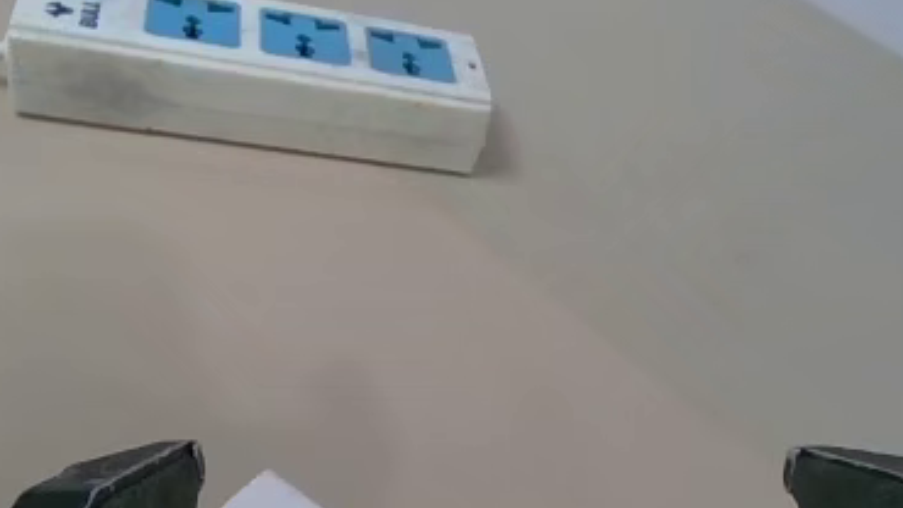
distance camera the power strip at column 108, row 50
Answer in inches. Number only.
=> 12.9
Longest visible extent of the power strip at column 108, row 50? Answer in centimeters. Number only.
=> 17.2
